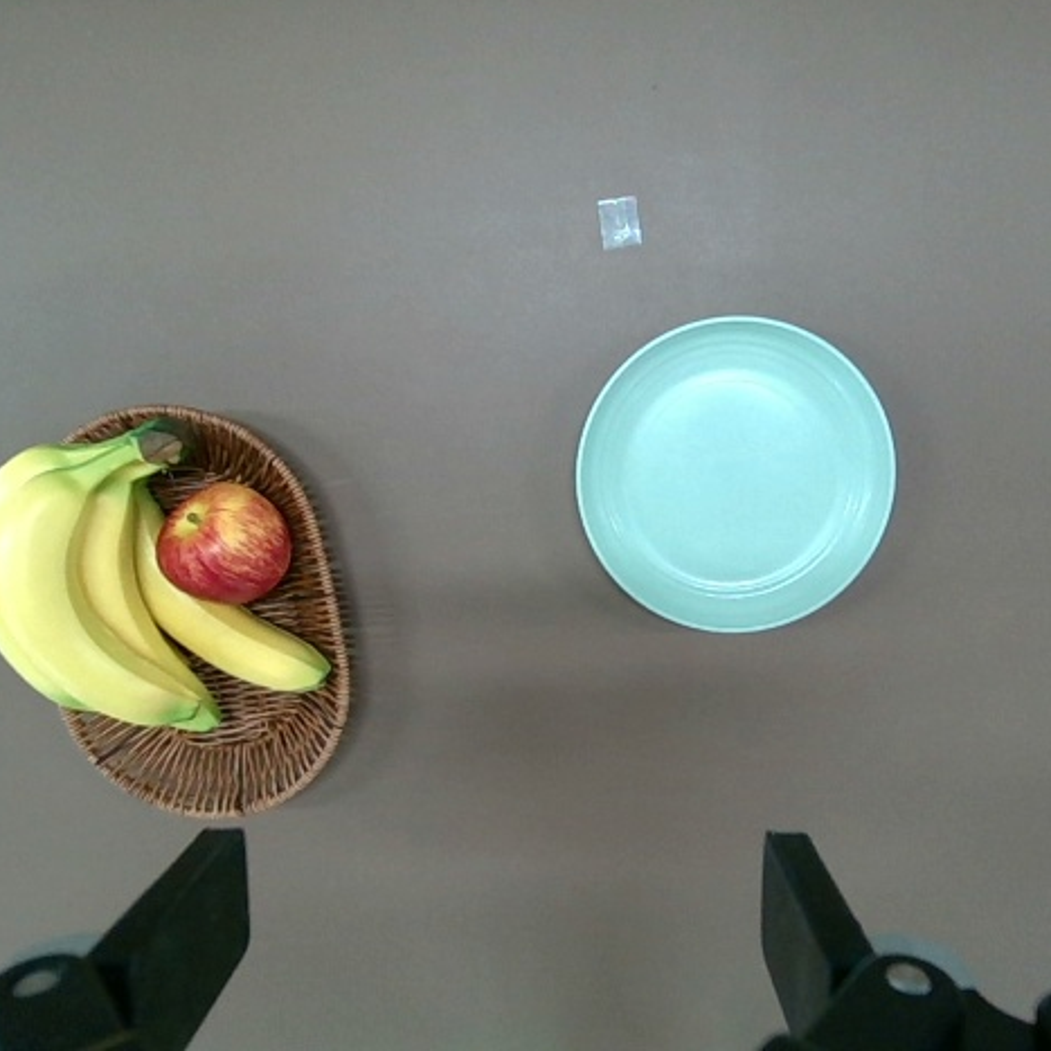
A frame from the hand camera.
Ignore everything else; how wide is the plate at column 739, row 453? Close to 20 centimeters.
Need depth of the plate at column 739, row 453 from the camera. 56 centimeters or so.
